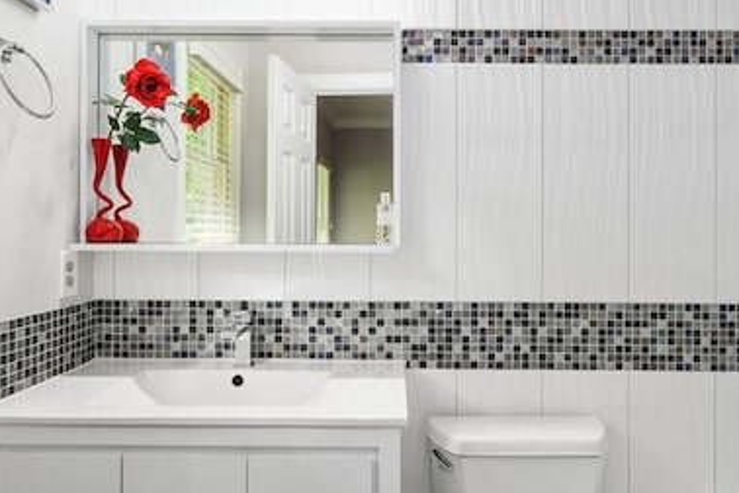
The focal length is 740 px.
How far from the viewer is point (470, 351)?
7.14ft

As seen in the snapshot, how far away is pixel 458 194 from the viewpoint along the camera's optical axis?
2177mm

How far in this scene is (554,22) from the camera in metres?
2.14

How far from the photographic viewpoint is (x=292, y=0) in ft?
7.25

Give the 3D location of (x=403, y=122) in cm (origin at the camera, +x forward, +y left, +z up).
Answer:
(219, -10, 37)

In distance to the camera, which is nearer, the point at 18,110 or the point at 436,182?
the point at 18,110

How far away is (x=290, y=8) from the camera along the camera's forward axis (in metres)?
2.21

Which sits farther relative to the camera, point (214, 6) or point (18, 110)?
point (214, 6)

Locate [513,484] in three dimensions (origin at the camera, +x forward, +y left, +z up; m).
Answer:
(1.90, -0.37, -0.62)

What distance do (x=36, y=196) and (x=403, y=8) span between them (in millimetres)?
1135

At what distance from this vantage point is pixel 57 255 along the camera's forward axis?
81.3 inches

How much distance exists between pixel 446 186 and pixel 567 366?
0.64 metres

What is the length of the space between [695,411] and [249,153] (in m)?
1.51

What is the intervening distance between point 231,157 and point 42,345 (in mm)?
699

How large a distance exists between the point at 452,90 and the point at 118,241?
105cm

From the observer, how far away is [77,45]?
217 cm

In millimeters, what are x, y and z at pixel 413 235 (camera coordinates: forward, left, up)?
(2193, -134, 32)

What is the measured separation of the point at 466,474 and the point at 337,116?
1.05 metres

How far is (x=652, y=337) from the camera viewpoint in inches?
83.9

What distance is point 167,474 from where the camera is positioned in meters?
1.62
